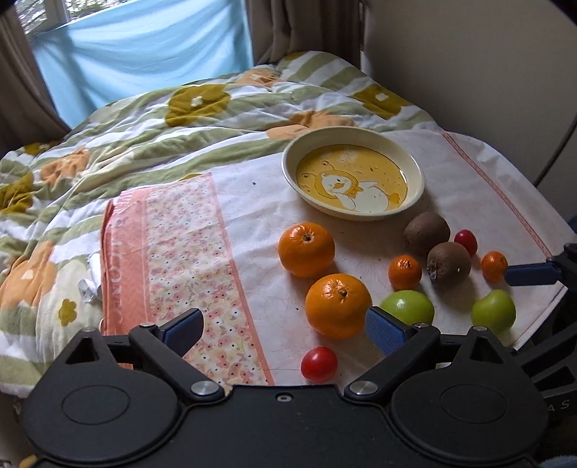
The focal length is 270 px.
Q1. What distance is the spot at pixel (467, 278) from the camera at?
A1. Around 27.5 centimetres.

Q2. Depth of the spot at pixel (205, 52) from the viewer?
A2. Roughly 112.8 centimetres from the viewpoint.

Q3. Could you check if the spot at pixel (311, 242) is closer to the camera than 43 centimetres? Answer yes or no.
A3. Yes.

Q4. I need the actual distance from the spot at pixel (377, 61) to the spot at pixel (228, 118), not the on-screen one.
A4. Close to 94.3 centimetres.

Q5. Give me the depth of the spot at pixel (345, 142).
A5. That's 41.0 centimetres.

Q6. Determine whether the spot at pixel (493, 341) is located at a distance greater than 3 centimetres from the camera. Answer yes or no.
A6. Yes.

